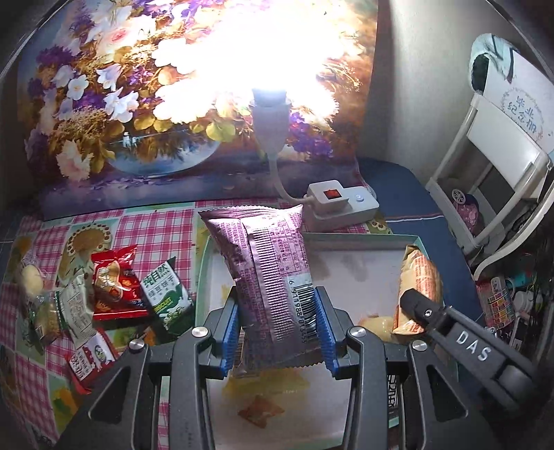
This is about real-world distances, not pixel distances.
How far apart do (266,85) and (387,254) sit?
10.28 inches

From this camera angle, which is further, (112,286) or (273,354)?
(112,286)

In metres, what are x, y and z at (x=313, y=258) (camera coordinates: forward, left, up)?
(0.259, -0.045, -0.025)

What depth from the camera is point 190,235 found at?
261mm

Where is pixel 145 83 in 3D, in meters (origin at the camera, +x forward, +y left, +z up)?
(0.169, 0.159, 0.188)

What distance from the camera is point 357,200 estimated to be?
0.951 feet

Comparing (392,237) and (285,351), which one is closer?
(285,351)

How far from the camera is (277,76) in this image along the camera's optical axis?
0.659ft

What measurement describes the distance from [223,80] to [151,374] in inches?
10.73

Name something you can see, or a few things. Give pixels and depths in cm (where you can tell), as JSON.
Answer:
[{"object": "white rack", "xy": [492, 180]}, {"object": "green-and-white packet", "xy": [166, 293], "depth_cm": 19.0}, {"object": "purple snack packet", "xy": [267, 280], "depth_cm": 10.4}, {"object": "white power strip", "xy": [341, 204], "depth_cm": 26.2}, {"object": "red packet", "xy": [116, 284], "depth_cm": 17.4}]

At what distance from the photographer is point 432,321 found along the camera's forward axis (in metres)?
0.10

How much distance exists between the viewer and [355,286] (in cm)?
24.3

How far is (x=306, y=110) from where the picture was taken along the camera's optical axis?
235 mm

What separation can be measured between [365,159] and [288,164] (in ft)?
0.77

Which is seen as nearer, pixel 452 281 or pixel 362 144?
pixel 452 281

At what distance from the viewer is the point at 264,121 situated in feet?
0.52

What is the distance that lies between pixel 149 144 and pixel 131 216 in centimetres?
11.2

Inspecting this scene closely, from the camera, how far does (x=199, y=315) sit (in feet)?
0.59
